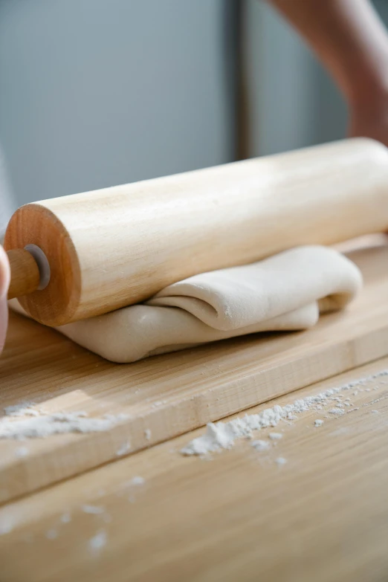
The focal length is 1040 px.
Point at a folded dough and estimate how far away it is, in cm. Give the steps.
Location: (224, 305)
Opposite edges: (13, 305), (357, 273)
Size in pixels = √((357 − 13)² + (305 − 273)²) = 345 px
Physical size ≈ 19.0 cm
Distance from the camera = focal length × physical size ÷ size in pixels = 1040 × 19.0 ÷ 345 = 57.3 cm
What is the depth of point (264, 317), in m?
0.568
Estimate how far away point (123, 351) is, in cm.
55.2
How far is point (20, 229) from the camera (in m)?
0.575
